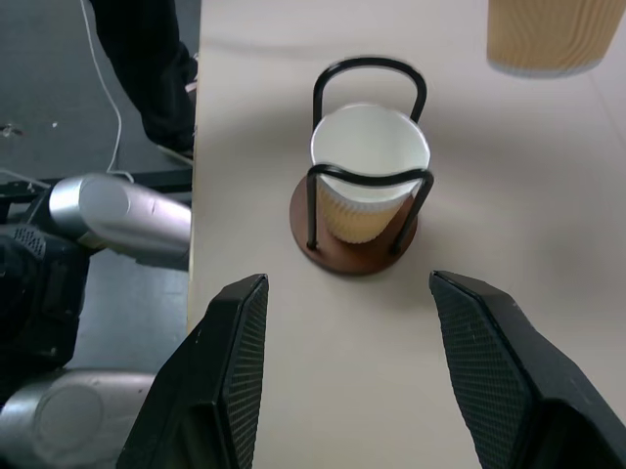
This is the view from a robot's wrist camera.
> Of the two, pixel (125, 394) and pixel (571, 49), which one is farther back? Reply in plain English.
Pixel (125, 394) sits farther back.
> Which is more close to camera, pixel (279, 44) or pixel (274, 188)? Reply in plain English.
Pixel (274, 188) is closer.
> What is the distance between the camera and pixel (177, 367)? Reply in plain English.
It's about 6.7 centimeters away.
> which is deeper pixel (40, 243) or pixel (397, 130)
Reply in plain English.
Pixel (40, 243), I'd say.
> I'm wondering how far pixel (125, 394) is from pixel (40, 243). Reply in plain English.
That's roughly 18.1 centimeters.
